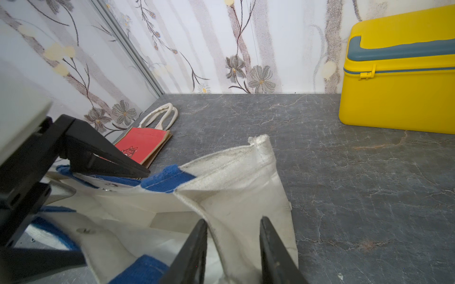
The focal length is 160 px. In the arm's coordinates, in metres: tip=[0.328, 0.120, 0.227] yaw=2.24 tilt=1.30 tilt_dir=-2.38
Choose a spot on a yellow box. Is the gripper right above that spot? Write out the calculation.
Yellow box: pixel (398, 92)
Where the gripper would land: below the picture
Offset right in the picture ≈ 0.263 m
Offset up in the picture ≈ 0.220 m
Picture right, in the arm's axes = (cos(yaw), sin(yaw)) = (cos(2.24), sin(2.24)) = (-0.620, 0.784)
Picture up, in the arm's axes = (-sin(yaw), cos(yaw)) = (-0.784, -0.620)
Move = offset right · picture right + offset up · picture up = 0.263 · (-0.620, 0.784) + 0.220 · (-0.784, -0.620) = (-0.336, 0.070) m
Goal = tip + move = (0.328, 0.120) + (-0.336, 0.070) = (-0.008, 0.190) m
Distance to move = √((-0.336)² + 0.070²) = 0.343 m
Lined up (within 0.02 m)? 0.343 ≥ 0.02, so no
